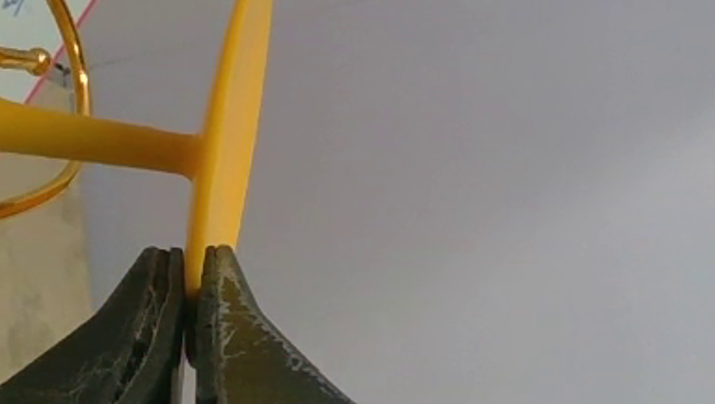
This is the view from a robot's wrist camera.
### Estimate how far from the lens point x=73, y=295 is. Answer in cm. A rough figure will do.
Its depth is about 85cm.

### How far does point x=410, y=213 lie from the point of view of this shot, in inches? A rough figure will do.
36in.

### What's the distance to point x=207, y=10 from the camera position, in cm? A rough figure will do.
Approximately 86cm.

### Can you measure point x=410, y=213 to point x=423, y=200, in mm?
~20mm

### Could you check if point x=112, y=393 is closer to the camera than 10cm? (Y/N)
Y

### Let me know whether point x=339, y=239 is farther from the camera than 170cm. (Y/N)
N

